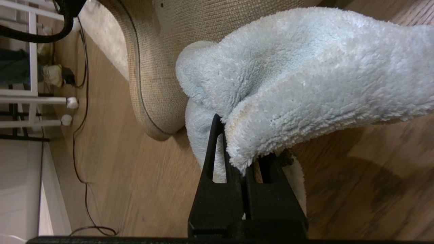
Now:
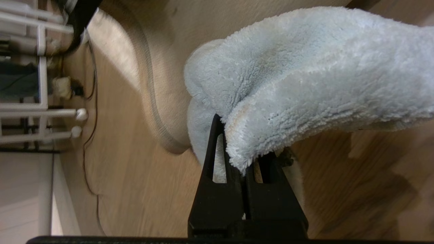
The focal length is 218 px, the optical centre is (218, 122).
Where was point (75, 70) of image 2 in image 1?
[66, 58]
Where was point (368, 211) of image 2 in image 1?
[327, 195]
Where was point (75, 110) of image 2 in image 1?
[65, 98]
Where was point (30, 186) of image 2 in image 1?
[18, 174]
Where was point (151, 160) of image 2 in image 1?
[139, 149]
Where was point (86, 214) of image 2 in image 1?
[75, 202]
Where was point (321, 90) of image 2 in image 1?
moved
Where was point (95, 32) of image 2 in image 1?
[88, 20]
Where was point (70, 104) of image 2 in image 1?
[60, 92]
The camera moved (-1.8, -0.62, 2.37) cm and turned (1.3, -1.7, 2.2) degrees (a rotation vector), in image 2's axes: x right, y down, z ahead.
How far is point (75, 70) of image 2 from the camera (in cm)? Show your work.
In image 1: (66, 58)
Lens distortion: small
Corrected for the turn = (66, 58) rotated by (-1.3, 1.7, -2.2) degrees = (74, 70)
Shift in x = 74 - 75 = -1 px, too small to triangulate
Depth by eye ~ 107.8 cm
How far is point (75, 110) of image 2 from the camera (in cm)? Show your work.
In image 1: (65, 98)
Lens distortion: small
Corrected for the turn = (65, 98) rotated by (-1.3, 1.7, -2.2) degrees = (74, 109)
Shift in x = 74 - 75 = -1 px, too small to triangulate
Depth by eye ~ 95.6 cm
